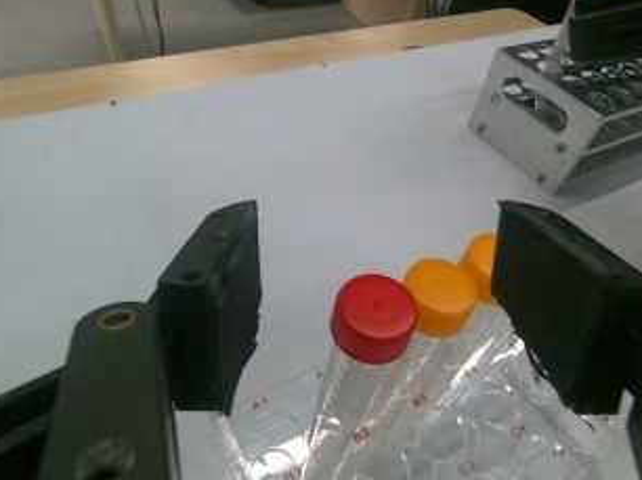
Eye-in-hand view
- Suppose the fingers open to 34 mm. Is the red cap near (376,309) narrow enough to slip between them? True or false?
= true
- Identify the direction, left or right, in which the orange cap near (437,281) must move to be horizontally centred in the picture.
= left
